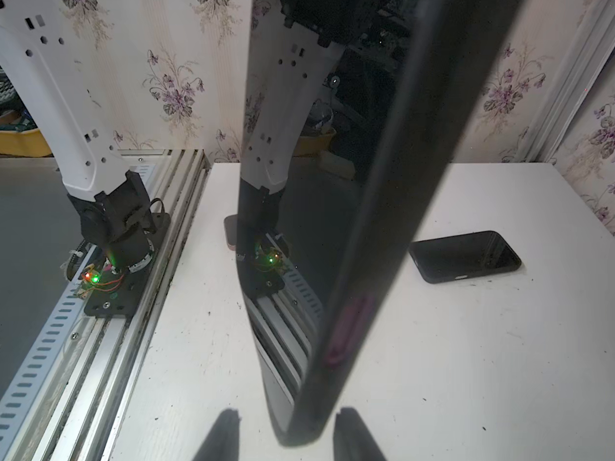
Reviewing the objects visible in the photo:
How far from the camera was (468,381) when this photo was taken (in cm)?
39.7

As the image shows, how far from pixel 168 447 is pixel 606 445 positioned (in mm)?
457

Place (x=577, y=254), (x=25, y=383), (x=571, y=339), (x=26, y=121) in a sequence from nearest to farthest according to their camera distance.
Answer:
1. (x=25, y=383)
2. (x=571, y=339)
3. (x=577, y=254)
4. (x=26, y=121)

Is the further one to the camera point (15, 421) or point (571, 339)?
point (571, 339)

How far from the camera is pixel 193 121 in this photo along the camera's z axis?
2.293 ft

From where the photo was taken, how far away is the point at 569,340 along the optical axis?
1.445 ft

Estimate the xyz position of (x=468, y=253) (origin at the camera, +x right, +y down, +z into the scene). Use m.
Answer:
(0.246, 0.034, 0.528)

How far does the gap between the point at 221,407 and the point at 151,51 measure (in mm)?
597

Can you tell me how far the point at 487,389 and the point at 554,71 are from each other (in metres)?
0.585

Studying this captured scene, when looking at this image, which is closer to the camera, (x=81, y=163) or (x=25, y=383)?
(x=81, y=163)

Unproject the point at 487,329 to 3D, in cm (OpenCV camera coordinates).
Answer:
(23.2, 12.2, 44.7)

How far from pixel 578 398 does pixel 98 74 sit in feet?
2.928

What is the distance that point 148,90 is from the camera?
0.653 meters

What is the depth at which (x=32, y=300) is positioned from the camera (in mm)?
452

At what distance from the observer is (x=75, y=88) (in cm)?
31.8

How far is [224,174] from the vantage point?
0.670m

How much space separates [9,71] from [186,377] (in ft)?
1.138

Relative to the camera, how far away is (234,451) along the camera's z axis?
85 millimetres

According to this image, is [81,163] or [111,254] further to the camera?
[111,254]

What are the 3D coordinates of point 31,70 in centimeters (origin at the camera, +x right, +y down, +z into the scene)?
(-25.0, -13.5, 28.1)

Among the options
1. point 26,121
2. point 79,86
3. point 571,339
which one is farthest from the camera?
point 26,121

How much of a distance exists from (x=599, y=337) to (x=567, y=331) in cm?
3.7

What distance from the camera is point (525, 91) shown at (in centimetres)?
68.6
